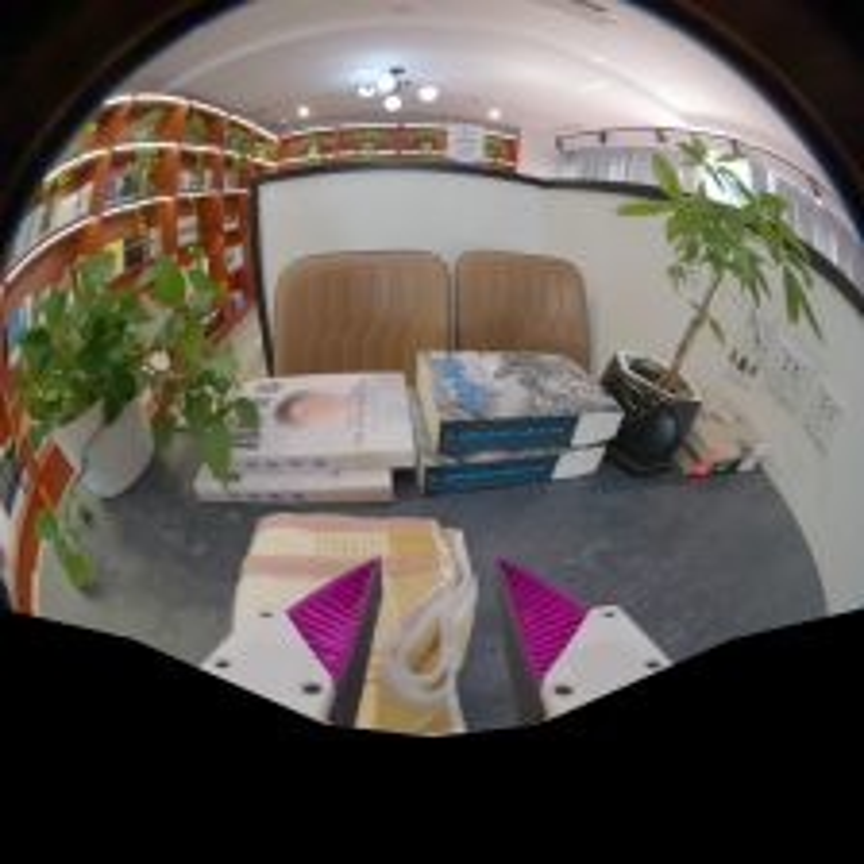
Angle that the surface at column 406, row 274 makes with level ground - 71°
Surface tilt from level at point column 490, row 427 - 84°
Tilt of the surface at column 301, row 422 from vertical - 89°
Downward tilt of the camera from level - 39°
